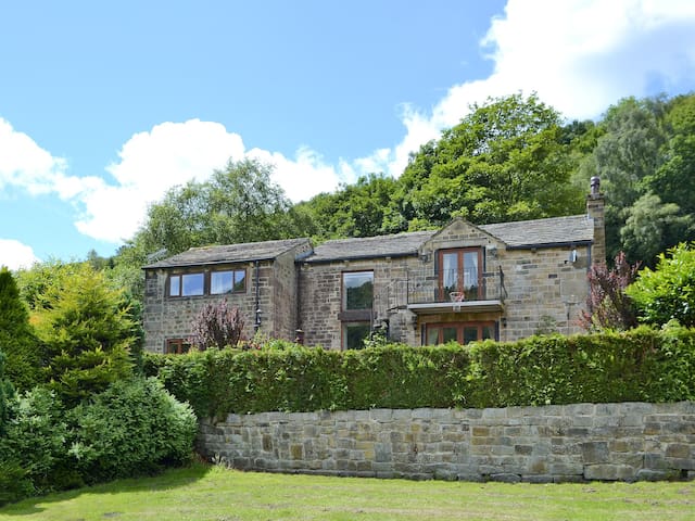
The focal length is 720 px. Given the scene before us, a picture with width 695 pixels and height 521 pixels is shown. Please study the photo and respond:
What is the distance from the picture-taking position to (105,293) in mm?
15102

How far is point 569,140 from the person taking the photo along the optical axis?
51.4 metres

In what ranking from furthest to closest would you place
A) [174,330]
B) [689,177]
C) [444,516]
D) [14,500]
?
[689,177]
[174,330]
[14,500]
[444,516]

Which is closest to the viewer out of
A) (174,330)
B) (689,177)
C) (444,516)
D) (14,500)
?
(444,516)

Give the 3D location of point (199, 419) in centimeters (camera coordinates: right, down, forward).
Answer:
(-337, 362, 1630)

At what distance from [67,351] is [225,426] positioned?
149 inches

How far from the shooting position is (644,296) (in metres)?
15.4

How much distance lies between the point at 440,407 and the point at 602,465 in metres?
3.15

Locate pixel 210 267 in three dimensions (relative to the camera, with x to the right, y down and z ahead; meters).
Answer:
(-5.03, 0.26, 26.27)

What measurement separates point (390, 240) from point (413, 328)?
436 centimetres

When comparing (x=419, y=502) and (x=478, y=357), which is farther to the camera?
(x=478, y=357)

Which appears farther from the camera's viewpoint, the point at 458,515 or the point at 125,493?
the point at 125,493

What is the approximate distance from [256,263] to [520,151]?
19.6m

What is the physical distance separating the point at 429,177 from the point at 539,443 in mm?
30504

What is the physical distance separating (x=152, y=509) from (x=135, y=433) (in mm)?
2790

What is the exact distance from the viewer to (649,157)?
41.5 m

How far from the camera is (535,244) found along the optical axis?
23.1 metres

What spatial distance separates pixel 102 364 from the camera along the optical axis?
1466cm

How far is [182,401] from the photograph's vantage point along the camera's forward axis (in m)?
16.4

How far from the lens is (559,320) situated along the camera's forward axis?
74.3 ft

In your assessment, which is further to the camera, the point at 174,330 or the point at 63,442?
the point at 174,330

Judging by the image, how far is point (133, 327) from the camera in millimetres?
15641

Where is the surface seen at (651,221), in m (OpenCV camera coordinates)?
(15.44, -1.96, 36.47)
